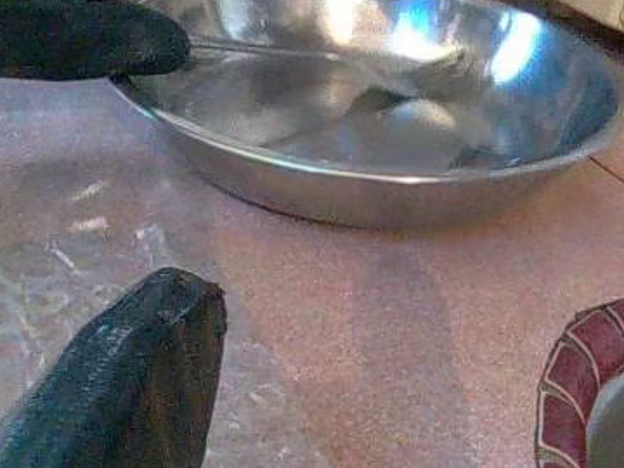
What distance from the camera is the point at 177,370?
0.082 metres

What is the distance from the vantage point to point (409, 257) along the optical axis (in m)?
0.209

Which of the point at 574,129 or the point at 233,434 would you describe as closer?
the point at 233,434

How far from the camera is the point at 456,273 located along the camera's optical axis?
0.206m

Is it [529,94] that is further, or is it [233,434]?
[529,94]

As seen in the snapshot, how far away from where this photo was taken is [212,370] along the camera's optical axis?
0.320 feet

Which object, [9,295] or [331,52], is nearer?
[9,295]

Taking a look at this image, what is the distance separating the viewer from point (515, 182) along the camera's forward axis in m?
0.193

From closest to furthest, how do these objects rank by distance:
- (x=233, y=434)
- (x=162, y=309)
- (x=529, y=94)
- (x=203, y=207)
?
(x=162, y=309), (x=233, y=434), (x=203, y=207), (x=529, y=94)

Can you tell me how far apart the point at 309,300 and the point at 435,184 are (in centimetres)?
4.6

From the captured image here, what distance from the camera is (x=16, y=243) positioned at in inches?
7.68

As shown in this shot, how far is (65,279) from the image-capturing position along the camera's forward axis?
0.185 metres

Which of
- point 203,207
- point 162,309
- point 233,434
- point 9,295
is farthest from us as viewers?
point 203,207

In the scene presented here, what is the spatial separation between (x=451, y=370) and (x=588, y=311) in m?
0.055

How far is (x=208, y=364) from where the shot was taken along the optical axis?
0.095 meters

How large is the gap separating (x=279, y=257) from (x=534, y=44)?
0.471 ft

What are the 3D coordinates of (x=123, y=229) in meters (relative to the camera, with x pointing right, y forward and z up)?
(-0.053, 0.205, 0.001)

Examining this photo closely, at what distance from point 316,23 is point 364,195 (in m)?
0.133

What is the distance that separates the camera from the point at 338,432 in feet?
0.500

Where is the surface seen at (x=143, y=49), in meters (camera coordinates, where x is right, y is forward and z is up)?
(-0.048, 0.209, 0.054)

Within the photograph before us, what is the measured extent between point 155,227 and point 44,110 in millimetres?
85

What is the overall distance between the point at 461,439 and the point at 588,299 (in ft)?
0.246

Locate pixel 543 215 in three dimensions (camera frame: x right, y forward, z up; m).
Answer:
(0.082, 0.240, 0.006)
